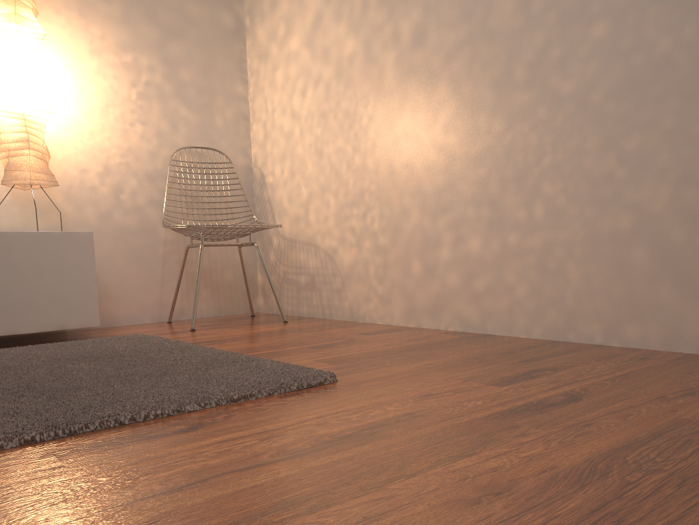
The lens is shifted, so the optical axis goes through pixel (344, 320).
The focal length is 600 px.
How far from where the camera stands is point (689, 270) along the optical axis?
1.68 m

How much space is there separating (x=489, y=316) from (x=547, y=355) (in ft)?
1.65

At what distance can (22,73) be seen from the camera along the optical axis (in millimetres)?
2387

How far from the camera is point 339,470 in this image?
2.82 ft

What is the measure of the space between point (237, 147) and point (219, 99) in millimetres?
266

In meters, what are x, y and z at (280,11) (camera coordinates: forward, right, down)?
(3.07, -0.33, -1.57)

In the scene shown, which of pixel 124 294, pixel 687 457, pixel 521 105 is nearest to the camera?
pixel 687 457

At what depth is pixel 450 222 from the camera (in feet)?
7.64

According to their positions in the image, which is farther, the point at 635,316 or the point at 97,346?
the point at 97,346

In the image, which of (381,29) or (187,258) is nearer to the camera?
(381,29)

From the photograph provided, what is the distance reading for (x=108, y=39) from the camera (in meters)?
2.88

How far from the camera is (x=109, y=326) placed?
2.97 meters

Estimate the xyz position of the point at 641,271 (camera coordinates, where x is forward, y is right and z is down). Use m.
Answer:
(1.78, 0.88, -0.15)

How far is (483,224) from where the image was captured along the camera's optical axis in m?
2.21

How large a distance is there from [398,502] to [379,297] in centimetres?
197

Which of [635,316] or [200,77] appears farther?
[200,77]

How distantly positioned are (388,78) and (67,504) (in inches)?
86.9

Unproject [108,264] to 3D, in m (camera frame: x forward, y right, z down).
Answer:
(2.94, -1.16, -0.28)

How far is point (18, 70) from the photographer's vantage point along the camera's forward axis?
2384mm

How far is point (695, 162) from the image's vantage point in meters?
1.64

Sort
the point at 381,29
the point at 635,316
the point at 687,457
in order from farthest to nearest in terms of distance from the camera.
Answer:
the point at 381,29 > the point at 635,316 > the point at 687,457

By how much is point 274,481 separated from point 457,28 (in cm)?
197

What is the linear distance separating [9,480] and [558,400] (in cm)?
98
